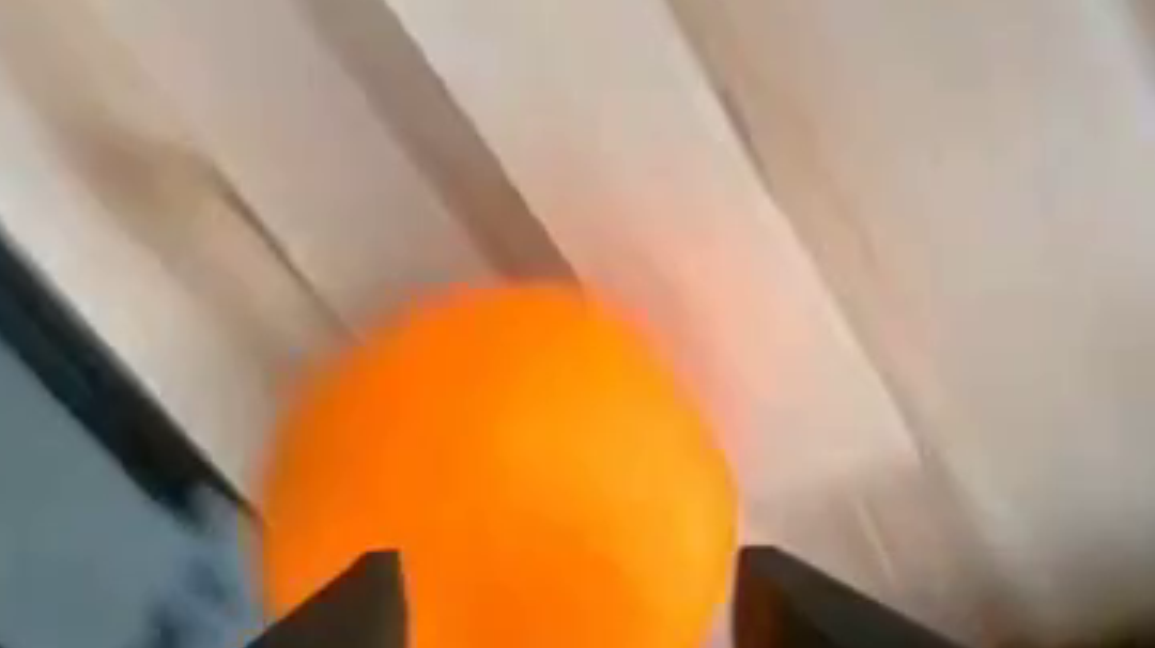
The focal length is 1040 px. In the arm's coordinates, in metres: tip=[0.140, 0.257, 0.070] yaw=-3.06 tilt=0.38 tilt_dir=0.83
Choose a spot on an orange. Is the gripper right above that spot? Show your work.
Orange: at (492, 447)
Spot straight below the gripper: (690, 256)
Gap right in the image ≈ -0.021 m
Gap up in the image ≈ -0.014 m
Image right, in the arm's axes = (cos(yaw), sin(yaw)) = (cos(-3.06), sin(-3.06)) = (-0.997, -0.082)
Image up, in the arm's axes = (-sin(yaw), cos(yaw)) = (0.082, -0.997)
Move = gap right * image right + gap up * image up = -0.021 * (-0.997, -0.082) + (-0.014) * (0.082, -0.997) = (0.020, 0.016) m
Target = tip + move = (0.140, 0.257) + (0.020, 0.016) = (0.160, 0.273) m
Distance to move = sqrt(0.020^2 + 0.016^2) = 0.026 m
Lined up (within 0.02 m)? 0.026 >= 0.02, so no
